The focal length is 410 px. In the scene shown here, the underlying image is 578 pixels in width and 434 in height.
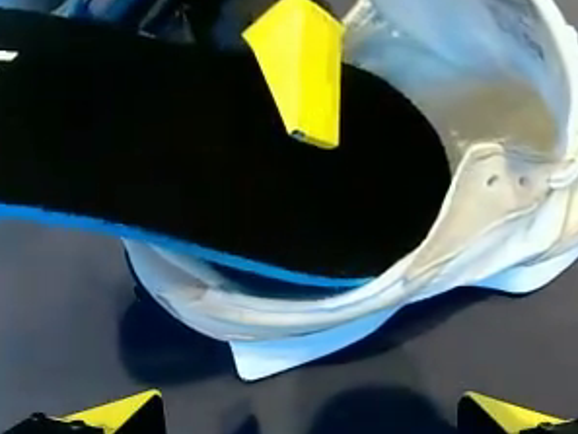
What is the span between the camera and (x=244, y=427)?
0.190 meters

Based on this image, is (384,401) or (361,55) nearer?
(361,55)

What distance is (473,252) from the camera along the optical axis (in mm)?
126

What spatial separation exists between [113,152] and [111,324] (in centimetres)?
17.4

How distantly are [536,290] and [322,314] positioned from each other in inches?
5.47

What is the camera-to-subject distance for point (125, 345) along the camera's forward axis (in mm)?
219

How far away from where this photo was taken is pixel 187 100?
97mm

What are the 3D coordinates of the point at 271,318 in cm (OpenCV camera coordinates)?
(-0.6, 3.2, 12.8)

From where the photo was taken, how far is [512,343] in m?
0.182

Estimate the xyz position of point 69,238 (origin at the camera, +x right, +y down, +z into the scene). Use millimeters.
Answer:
(-154, 12, 257)

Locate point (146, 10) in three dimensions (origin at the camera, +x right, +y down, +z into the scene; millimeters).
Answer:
(-59, -86, 147)

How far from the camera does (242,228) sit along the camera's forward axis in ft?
0.324

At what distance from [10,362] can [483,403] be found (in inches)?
11.41

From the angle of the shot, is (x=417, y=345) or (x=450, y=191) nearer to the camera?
(x=450, y=191)

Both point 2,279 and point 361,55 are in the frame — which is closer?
point 361,55

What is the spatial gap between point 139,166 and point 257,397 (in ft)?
0.492

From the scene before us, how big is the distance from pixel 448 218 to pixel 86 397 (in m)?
0.223

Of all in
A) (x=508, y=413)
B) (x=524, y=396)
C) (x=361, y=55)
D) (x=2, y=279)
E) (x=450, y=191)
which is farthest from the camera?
(x=2, y=279)

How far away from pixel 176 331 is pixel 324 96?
0.166 m

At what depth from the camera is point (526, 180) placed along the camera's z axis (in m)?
0.114

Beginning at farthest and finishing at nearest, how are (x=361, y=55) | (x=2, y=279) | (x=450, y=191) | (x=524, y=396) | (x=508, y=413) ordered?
(x=2, y=279), (x=524, y=396), (x=361, y=55), (x=450, y=191), (x=508, y=413)

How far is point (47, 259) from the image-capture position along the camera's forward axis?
25.4cm

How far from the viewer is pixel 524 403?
0.168 m
